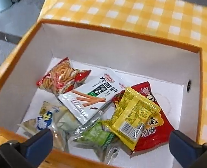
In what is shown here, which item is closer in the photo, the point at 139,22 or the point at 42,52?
the point at 42,52

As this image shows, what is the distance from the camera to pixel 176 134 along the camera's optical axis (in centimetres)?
11.4

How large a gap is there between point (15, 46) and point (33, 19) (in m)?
0.224

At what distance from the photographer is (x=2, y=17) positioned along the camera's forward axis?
121.4cm

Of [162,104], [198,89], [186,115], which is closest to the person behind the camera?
[198,89]

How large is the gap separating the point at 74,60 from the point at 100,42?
93 millimetres

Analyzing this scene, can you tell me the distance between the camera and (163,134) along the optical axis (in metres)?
0.329

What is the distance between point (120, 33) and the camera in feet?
1.099

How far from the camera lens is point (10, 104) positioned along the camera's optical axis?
32.8 cm

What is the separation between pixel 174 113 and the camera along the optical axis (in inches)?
14.45

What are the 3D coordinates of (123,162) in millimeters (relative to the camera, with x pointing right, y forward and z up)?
(32, 319, -128)

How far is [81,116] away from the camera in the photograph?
32.9 cm

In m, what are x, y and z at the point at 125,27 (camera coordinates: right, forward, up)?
(0.054, 0.497, 0.141)

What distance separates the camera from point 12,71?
0.318m

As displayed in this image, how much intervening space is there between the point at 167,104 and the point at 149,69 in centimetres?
7.6

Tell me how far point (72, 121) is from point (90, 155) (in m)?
0.063

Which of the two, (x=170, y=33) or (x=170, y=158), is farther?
(x=170, y=33)

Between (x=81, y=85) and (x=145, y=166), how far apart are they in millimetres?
177

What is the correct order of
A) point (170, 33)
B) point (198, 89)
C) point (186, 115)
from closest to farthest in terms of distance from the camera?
point (198, 89) < point (186, 115) < point (170, 33)

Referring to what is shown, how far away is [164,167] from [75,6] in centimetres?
47.3

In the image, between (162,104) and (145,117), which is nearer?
(145,117)

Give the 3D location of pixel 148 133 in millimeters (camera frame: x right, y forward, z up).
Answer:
(74, 326, -82)

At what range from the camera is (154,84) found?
1.315 ft
